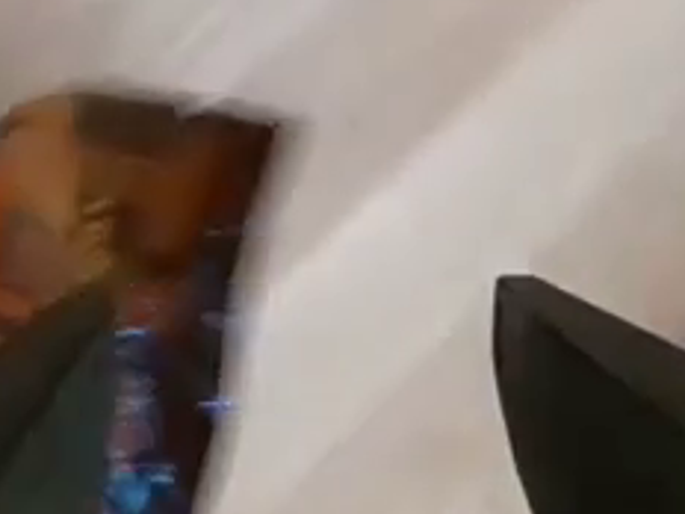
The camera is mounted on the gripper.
Which object, point [414, 465] or point [529, 438], has more distance to the camera?
A. point [414, 465]
B. point [529, 438]

A. point [414, 465]

Which object, point [332, 243] or point [219, 332], has more distance to the camera?
A. point [219, 332]
B. point [332, 243]

B. point [332, 243]

Which object, point [370, 16] or point [39, 320], has more distance to the camera?
A. point [370, 16]
B. point [39, 320]

A. point [370, 16]

